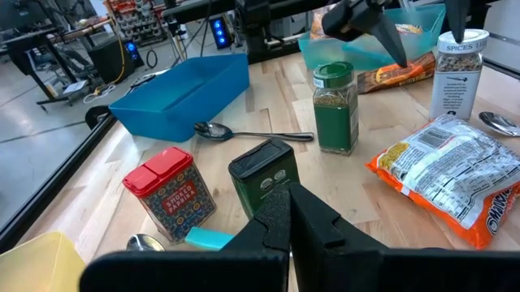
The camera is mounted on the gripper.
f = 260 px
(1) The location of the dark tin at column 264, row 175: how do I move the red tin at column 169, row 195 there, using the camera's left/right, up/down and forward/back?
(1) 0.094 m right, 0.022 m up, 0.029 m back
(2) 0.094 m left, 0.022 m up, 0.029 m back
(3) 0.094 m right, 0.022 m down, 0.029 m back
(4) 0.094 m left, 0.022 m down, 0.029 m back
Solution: (1) 0.094 m right, 0.022 m up, 0.029 m back
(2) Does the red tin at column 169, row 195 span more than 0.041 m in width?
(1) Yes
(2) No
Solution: (1) Yes
